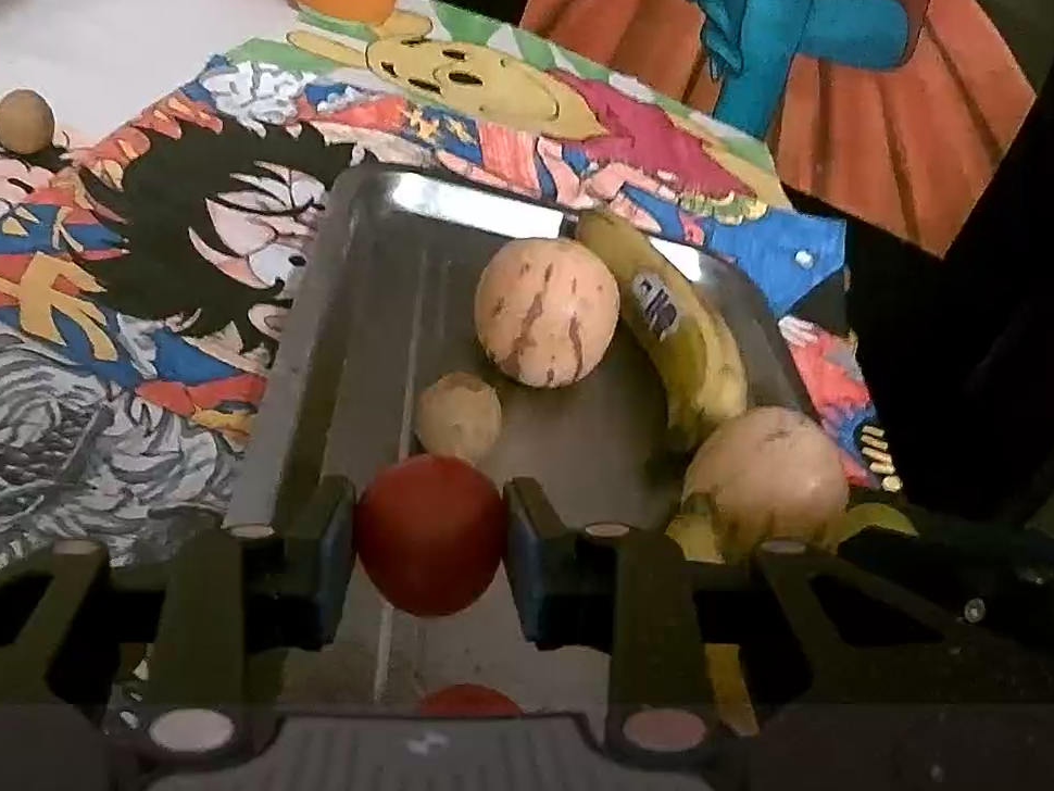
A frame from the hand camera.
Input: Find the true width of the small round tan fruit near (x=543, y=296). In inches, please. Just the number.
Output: 2.0
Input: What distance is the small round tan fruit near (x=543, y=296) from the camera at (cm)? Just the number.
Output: 27.0
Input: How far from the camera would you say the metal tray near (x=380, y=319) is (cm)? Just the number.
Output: 29.6
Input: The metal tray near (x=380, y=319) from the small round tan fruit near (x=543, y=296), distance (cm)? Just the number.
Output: 6.3
